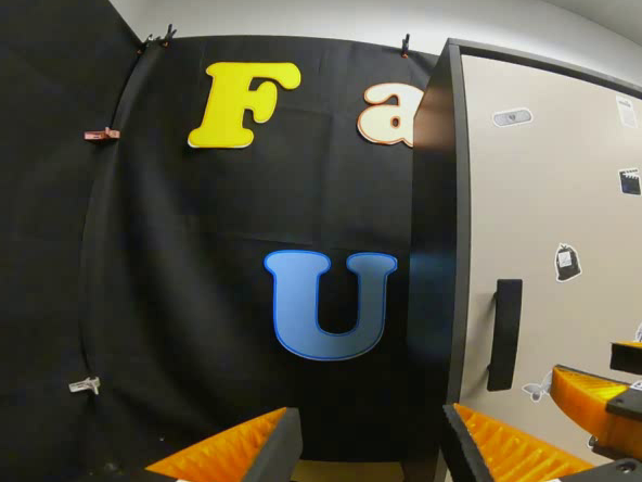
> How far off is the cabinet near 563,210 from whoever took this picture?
14.1 inches
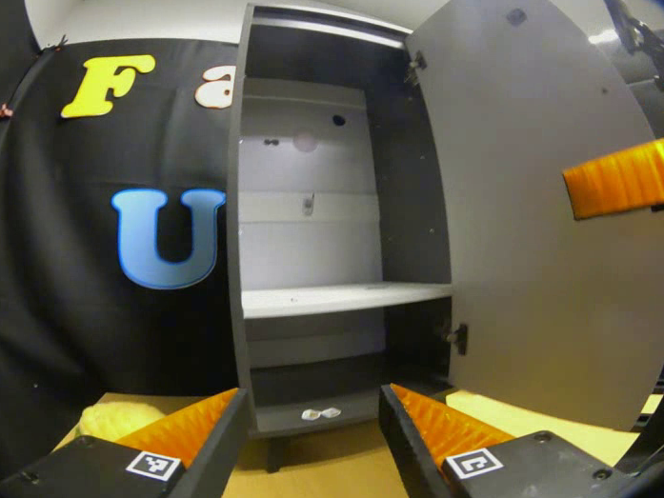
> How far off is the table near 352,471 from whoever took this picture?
15.9 inches
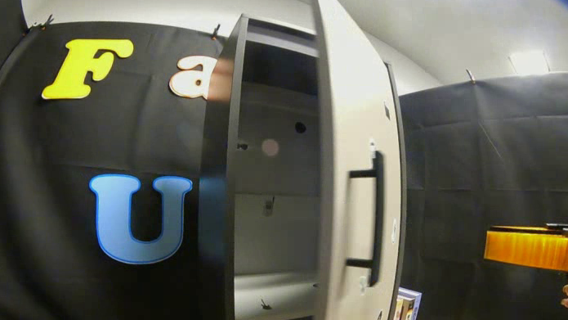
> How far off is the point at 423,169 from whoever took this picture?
49.3 inches
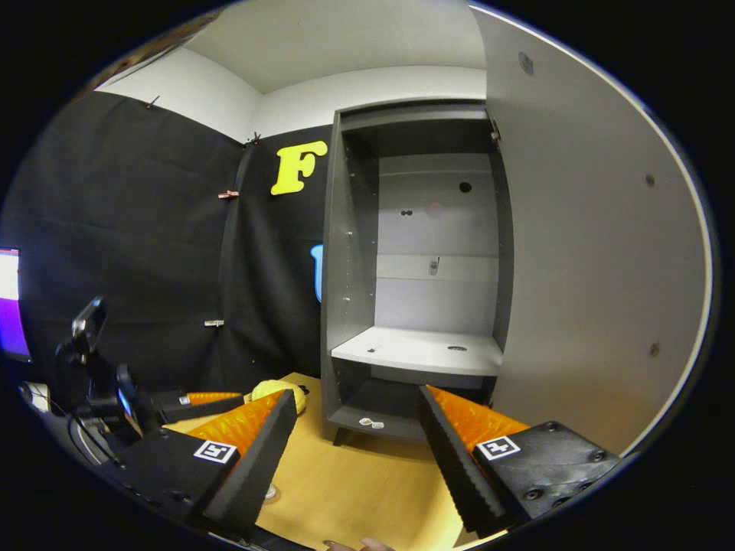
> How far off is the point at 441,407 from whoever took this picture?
4.4 inches
